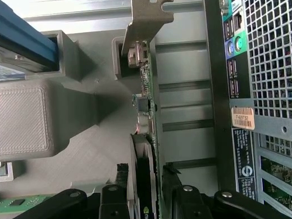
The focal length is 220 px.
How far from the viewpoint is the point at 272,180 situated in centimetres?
18.8

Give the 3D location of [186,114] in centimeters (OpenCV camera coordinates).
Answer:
(4.1, 0.5, 22.6)

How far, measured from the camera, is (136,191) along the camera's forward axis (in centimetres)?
14.4

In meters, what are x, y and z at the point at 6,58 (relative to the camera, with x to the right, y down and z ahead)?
(-0.083, -0.030, 0.126)

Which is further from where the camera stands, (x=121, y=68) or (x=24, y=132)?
(x=121, y=68)

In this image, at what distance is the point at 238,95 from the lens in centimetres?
19.2

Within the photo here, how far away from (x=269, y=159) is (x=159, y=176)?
0.350ft

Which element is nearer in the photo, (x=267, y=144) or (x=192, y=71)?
(x=267, y=144)

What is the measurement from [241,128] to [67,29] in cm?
19.1

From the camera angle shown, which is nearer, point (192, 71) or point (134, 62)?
point (134, 62)

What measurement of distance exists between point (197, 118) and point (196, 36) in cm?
8.3

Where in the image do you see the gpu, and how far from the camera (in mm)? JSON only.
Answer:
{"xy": [145, 107], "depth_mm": 147}

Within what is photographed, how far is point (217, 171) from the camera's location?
0.218 m

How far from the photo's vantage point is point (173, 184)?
12.1 centimetres

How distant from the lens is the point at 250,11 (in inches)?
6.34

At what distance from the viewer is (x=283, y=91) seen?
138 millimetres

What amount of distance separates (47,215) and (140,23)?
3.43 inches

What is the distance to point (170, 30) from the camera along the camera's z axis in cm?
22.2
